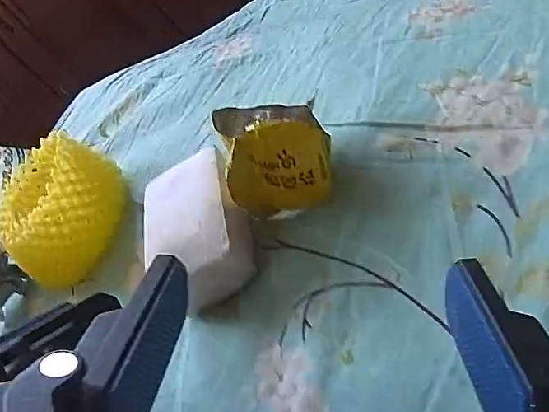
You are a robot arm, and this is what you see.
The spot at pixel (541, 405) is 3.1 in above the tabletop.
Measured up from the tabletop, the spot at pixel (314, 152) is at 1.4 in.
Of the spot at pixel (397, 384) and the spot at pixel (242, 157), the spot at pixel (397, 384) is lower.
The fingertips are 2.6 in off the tabletop.
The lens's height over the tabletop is 6.5 in.
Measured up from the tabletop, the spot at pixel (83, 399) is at 4.6 in.
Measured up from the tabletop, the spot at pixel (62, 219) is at 1.7 in.
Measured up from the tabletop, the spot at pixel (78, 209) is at 1.4 in.
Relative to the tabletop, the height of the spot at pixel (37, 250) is 1.6 in.
